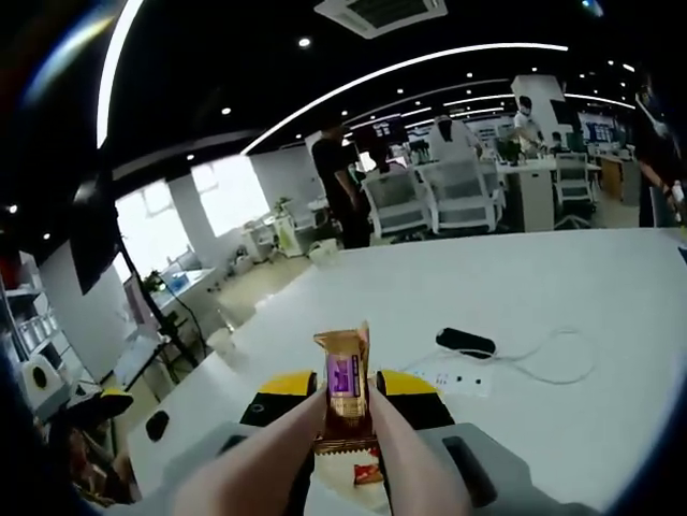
Say which is nearer to the lens: the spot at pixel <267, 317> or the spot at pixel <341, 362>. -> The spot at pixel <341, 362>.
i need the depth for the gold-wrapped snack located at <344, 389>
Measure in cm. -> Approximately 10 cm.
Let me know the depth of the spot at pixel <198, 305>. Measure in cm. -> Approximately 183 cm.
Depth comparison between the spot at pixel <187, 381> and the spot at pixel <291, 274>: which is farther? -> The spot at pixel <291, 274>.
Straight-line distance, the gold-wrapped snack located at <344, 389> to the spot at pixel <198, 305>? Measure in cm. -> Approximately 227 cm.
Where along the depth axis is the spot at pixel <209, 389>, counting from the camera? Measure in cm. -> Approximately 44 cm.
